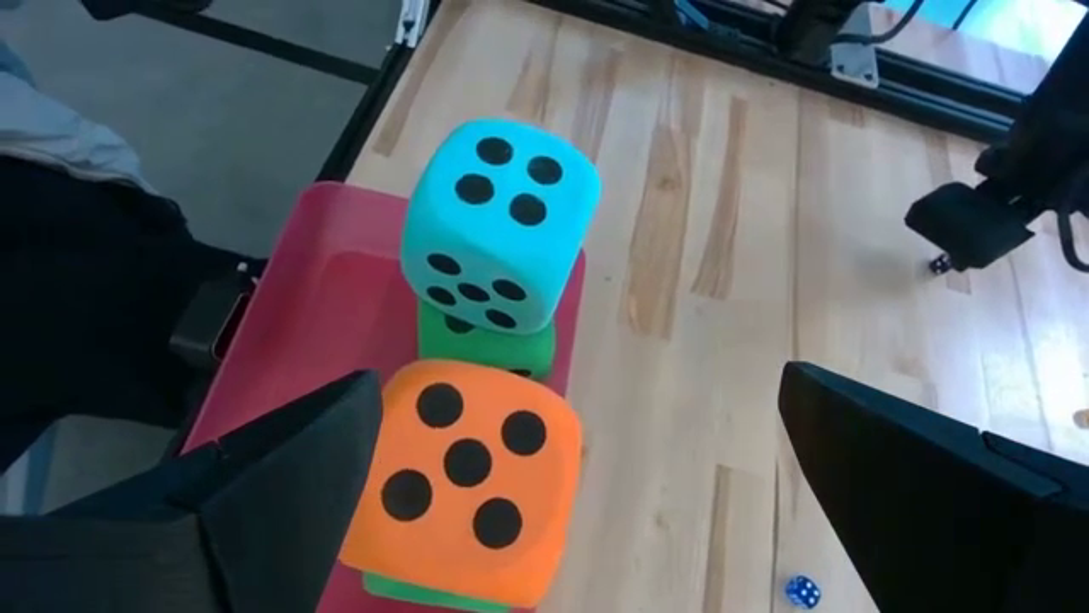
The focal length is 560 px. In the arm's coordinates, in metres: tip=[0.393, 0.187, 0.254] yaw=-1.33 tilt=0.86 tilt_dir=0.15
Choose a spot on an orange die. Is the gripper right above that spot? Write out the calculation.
Orange die: at (463, 511)
Spot straight below the gripper: (542, 491)
Gap right in the picture: about -0.027 m
Gap up in the picture: about -0.008 m
Picture right, in the arm's axes = (cos(yaw), sin(yaw)) = (cos(-1.33), sin(-1.33)) = (0.238, -0.971)
Picture up, in the arm's axes = (-sin(yaw), cos(yaw)) = (0.971, 0.238)
Move = gap right * picture right + gap up * picture up = -0.027 * (0.238, -0.971) + (-0.008) * (0.971, 0.238) = (-0.014, 0.024) m
Target = tip + move = (0.393, 0.187) + (-0.014, 0.024) = (0.379, 0.211) m
Distance to move = sqrt((-0.014)^2 + 0.024^2) = 0.028 m
Lined up (within 0.02 m)? 0.028 >= 0.02, so no
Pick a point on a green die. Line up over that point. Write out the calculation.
Green die: at (519, 355)
Spot straight below the gripper: (542, 491)
Gap right in the picture: about -0.004 m
Gap up in the picture: about 0.088 m
Picture right, in the arm's axes = (cos(yaw), sin(yaw)) = (cos(-1.33), sin(-1.33)) = (0.238, -0.971)
Picture up, in the arm's axes = (-sin(yaw), cos(yaw)) = (0.971, 0.238)
Move = gap right * picture right + gap up * picture up = -0.004 * (0.238, -0.971) + 0.088 * (0.971, 0.238) = (0.084, 0.025) m
Target = tip + move = (0.393, 0.187) + (0.084, 0.025) = (0.477, 0.212) m
Distance to move = sqrt(0.084^2 + 0.025^2) = 0.088 m
Lined up before moving (within 0.02 m)? 0.088 >= 0.02, so no
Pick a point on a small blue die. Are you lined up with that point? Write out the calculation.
Small blue die: at (507, 188)
Spot straight below the gripper: (542, 491)
Gap right in the picture: about -0.016 m
Gap up in the picture: about 0.131 m
Picture right, in the arm's axes = (cos(yaw), sin(yaw)) = (cos(-1.33), sin(-1.33)) = (0.238, -0.971)
Picture up, in the arm's axes = (-sin(yaw), cos(yaw)) = (0.971, 0.238)
Move = gap right * picture right + gap up * picture up = -0.016 * (0.238, -0.971) + 0.131 * (0.971, 0.238) = (0.123, 0.047) m
Target = tip + move = (0.393, 0.187) + (0.123, 0.047) = (0.516, 0.234) m
Distance to move = sqrt(0.123^2 + 0.047^2) = 0.132 m
Lined up (within 0.02 m)? 0.132 >= 0.02, so no
